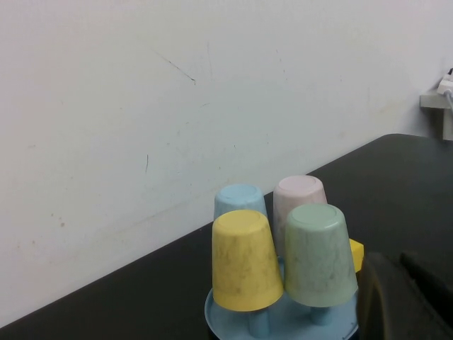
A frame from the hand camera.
Input: How long is the yellow cup at (x=248, y=285) from one end to the other? Measure in cm. Just the number.
Output: 9.5
Input: Across, is the yellow cup at (x=248, y=285) bigger than 3 centimetres? (yes/no)
Output: Yes.
Input: Which is closest to the camera between the yellow block at (x=357, y=247) and the yellow cup at (x=248, y=285)?
Output: yellow cup
